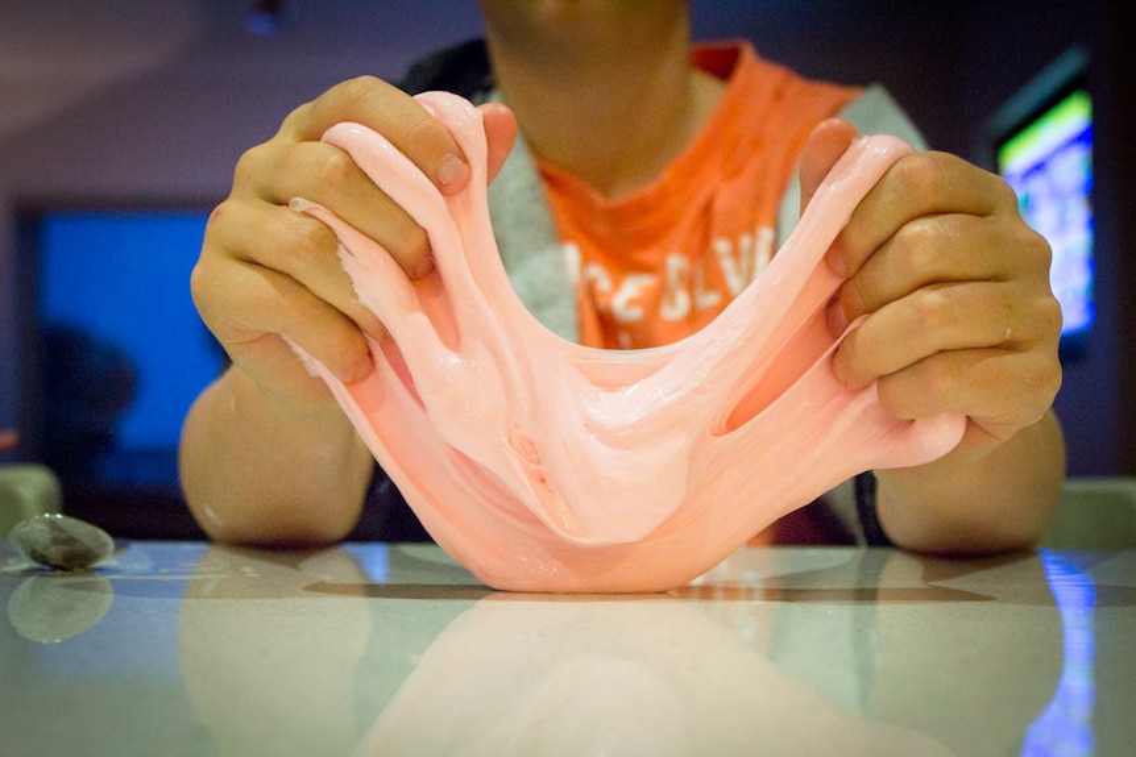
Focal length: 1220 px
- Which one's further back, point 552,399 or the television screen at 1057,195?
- The television screen at 1057,195.
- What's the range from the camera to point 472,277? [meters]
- 0.813 m.
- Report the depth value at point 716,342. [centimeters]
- 84.2 cm.
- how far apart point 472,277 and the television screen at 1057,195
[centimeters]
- 206.2 cm.
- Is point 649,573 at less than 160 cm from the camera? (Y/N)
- Y.
